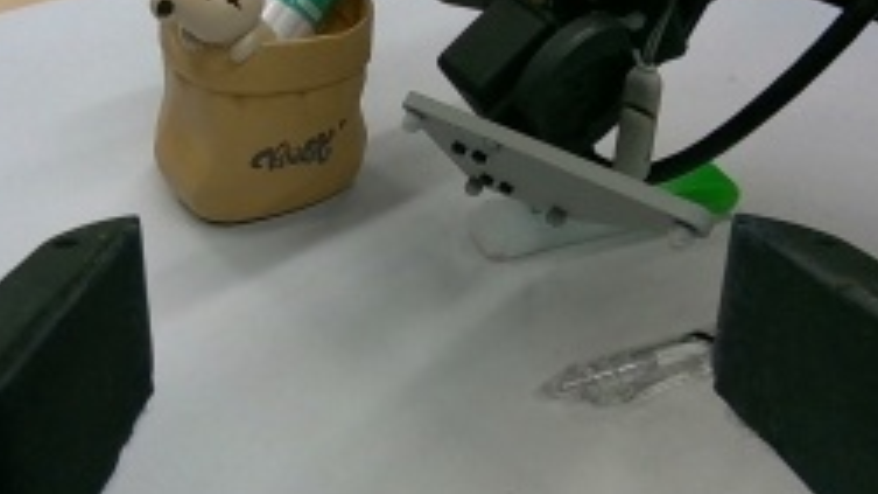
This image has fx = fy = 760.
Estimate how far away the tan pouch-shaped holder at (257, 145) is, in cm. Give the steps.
Physical size: about 7.7 cm
Edge pixels: (158, 133), (360, 91)
Apparent size = sqrt((360 - 158)^2 + (133 - 91)^2) = 206 px
Depth = focal length * physical size / apparent size = 760 * 7.7 / 206 = 28.4 cm
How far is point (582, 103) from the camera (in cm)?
19.6
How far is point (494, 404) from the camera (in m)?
0.242
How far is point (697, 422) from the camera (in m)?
0.244
